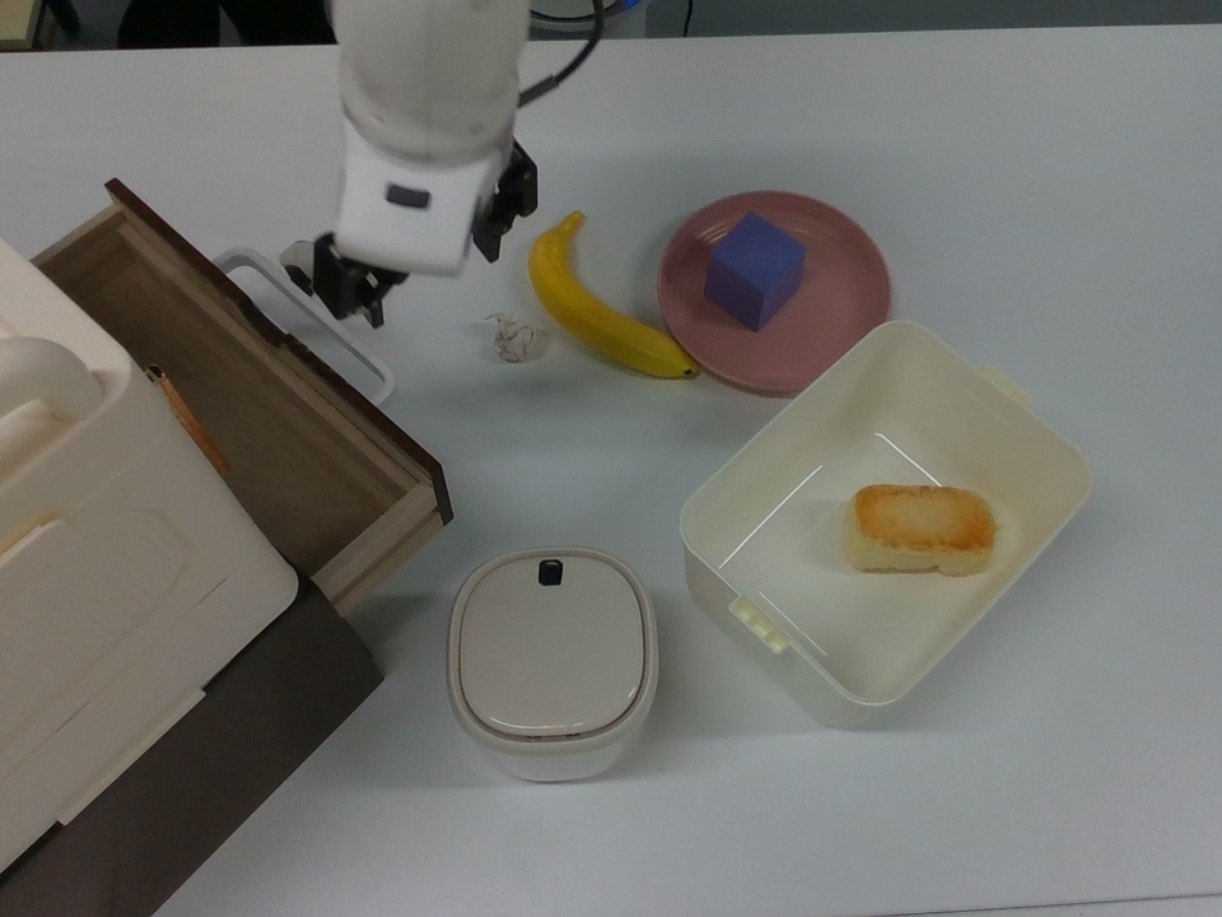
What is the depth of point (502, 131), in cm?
56.1
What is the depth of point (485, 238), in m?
0.762
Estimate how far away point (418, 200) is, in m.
0.557
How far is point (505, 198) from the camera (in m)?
0.736
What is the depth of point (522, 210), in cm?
73.5
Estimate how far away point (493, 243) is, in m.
0.755
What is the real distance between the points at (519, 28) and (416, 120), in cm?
6.7
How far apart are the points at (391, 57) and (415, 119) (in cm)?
4.5
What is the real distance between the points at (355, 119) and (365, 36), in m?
0.074
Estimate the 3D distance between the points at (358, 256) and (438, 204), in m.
0.047
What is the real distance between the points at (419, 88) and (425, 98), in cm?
0.7
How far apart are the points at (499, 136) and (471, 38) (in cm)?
8.9
